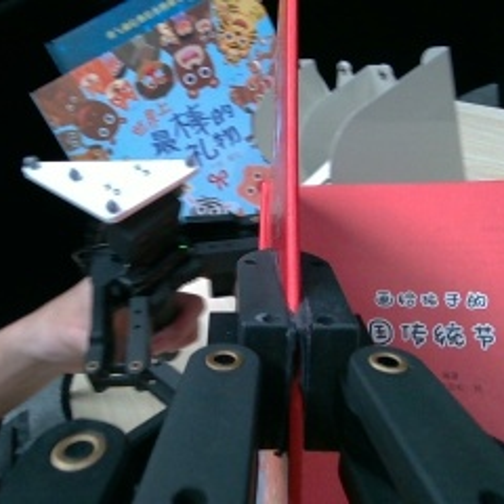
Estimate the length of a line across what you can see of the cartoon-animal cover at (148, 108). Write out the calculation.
True size ≈ 23.2 cm
Opposite edges: (38, 108), (253, 108)
Apparent size = 253 − 38 = 215 px
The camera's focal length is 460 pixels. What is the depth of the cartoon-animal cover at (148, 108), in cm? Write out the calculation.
Depth = focal length × true size ÷ apparent size = 460 × 23.2 ÷ 215 = 49.6 cm
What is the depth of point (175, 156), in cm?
52.0
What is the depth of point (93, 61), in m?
0.48
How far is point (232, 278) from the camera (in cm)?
30.1
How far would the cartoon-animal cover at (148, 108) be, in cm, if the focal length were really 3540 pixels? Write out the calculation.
Depth = focal length × true size ÷ apparent size = 3540 × 23.2 ÷ 215 = 382.0 cm
